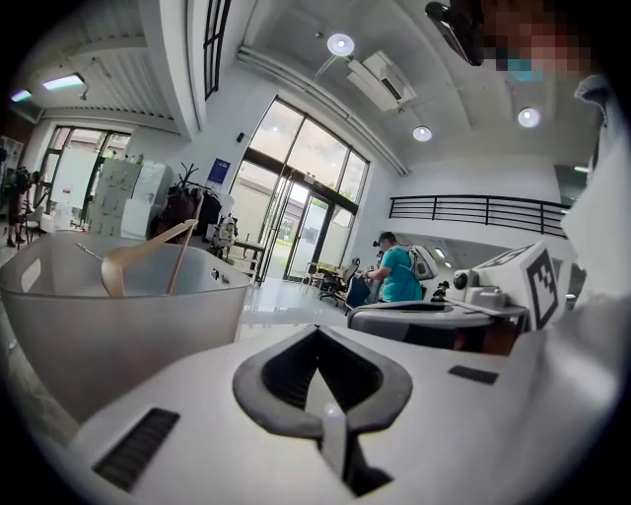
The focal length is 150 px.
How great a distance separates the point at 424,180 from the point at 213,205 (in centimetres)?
588.1

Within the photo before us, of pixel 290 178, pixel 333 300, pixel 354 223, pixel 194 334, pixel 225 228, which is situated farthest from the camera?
pixel 354 223

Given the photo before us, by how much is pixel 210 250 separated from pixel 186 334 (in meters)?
2.844

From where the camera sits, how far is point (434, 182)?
369.9 centimetres

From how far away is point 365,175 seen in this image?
14.752 ft

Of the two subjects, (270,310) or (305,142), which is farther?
(305,142)

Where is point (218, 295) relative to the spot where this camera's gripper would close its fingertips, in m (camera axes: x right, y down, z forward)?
(-0.137, 0.006, 0.069)

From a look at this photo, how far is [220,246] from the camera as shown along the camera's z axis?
2353 mm

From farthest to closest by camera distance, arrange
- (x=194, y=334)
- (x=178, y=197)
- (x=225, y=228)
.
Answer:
1. (x=225, y=228)
2. (x=178, y=197)
3. (x=194, y=334)

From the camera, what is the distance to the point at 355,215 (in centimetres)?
454.5

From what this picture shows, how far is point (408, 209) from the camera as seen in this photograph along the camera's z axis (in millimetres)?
4350

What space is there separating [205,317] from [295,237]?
142.12 inches

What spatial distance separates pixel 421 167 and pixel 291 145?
4.404m

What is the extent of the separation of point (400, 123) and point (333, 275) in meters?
5.192

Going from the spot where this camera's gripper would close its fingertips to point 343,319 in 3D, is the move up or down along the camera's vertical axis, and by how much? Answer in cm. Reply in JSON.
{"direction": "down", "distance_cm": 31.3}

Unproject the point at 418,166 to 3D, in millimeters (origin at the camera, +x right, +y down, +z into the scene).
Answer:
(3714, -3037, 4200)

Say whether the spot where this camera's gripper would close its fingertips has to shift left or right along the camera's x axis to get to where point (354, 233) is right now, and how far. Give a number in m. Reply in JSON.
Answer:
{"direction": "right", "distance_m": 1.240}

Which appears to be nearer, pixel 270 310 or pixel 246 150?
pixel 270 310

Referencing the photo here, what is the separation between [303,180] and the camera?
11.354 feet

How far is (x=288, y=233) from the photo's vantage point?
11.928ft

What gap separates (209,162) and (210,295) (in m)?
3.205

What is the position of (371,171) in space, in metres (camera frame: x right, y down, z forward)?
(1.904, -2.670, 4.387)

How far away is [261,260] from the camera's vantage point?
9.528ft

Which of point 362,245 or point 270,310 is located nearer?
point 270,310

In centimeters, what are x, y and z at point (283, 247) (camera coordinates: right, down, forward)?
(-74.4, -11.9, 364.2)

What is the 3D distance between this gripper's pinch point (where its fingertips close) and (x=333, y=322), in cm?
65.8

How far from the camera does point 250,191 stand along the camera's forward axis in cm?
298.8
